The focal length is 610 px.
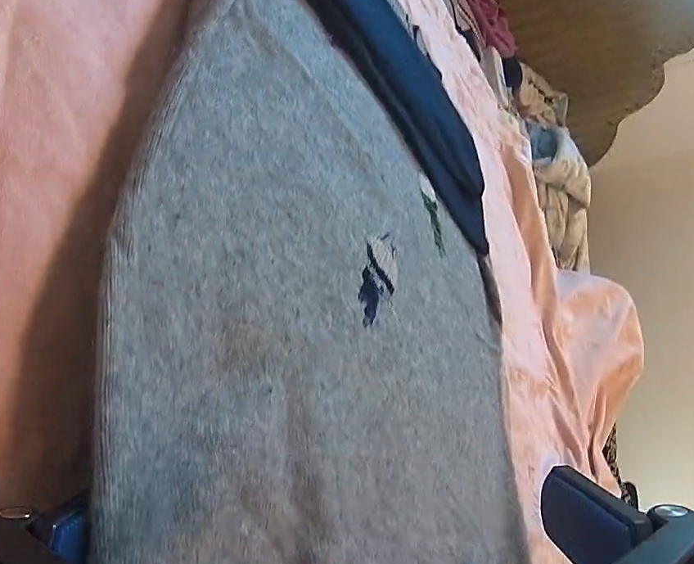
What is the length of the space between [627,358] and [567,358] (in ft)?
0.732

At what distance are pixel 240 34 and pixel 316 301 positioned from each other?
114 mm

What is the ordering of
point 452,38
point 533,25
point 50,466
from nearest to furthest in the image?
1. point 50,466
2. point 452,38
3. point 533,25

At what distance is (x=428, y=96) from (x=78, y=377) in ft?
1.322

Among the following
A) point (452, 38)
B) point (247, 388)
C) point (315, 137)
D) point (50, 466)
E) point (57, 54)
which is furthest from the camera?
point (452, 38)

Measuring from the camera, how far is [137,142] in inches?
6.44

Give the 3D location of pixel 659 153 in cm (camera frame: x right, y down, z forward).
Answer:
(134.4, -57.6, 236.2)

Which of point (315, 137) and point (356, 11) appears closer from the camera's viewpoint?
point (315, 137)

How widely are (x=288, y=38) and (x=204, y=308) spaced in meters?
0.160

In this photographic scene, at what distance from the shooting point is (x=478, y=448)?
40.9 centimetres

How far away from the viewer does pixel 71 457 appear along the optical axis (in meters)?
0.120

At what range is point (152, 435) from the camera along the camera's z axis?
0.140 m

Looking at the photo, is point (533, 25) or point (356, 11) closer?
point (356, 11)

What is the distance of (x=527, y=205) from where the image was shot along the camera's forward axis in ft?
2.758

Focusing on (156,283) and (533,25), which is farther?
(533,25)

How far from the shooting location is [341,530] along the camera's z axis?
0.214 meters

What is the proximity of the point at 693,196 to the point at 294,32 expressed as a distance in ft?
8.180

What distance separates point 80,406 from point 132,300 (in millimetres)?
31

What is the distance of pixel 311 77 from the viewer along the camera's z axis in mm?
290

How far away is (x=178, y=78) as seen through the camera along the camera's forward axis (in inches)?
7.02

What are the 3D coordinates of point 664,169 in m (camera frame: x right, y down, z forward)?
(1.370, -0.510, 2.370)

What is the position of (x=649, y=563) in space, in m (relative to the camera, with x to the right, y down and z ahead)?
(0.044, 0.040, 0.073)

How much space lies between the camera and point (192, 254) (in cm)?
17.6
